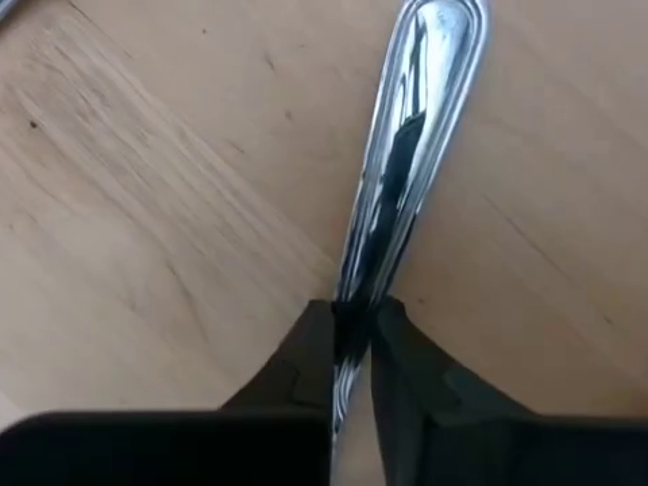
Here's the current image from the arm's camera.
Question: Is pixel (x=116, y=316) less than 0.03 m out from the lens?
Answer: no

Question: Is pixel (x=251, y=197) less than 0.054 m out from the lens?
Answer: no

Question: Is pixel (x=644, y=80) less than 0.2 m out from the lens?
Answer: yes

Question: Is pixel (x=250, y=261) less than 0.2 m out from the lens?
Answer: yes

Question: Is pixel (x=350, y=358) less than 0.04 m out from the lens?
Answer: no

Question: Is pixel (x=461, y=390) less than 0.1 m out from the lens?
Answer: yes

